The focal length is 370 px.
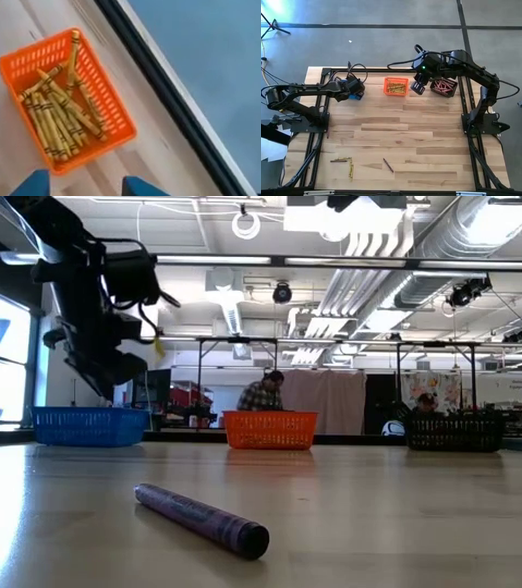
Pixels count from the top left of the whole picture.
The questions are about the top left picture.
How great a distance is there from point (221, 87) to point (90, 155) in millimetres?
1324

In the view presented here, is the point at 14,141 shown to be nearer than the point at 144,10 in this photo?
Yes

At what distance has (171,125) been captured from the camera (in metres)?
0.523

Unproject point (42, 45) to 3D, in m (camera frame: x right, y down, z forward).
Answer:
(-0.106, -0.064, 0.439)

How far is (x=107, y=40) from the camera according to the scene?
0.532 m

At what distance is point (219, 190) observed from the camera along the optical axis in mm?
516

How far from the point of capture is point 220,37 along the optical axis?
5.731ft

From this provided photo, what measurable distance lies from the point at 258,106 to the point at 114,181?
4.399 feet

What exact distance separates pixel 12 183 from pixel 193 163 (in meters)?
0.241

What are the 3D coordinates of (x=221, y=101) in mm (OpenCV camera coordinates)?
(367, 21, 1638)

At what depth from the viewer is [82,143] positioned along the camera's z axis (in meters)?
0.464

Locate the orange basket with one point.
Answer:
[116,107]

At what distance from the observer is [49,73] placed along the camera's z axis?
0.470m

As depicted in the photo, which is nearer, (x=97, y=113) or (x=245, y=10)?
(x=97, y=113)

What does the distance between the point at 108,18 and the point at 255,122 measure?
126.8 cm

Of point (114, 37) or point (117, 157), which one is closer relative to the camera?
point (117, 157)

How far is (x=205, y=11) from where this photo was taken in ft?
5.792

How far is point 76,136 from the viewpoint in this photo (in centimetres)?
46.2
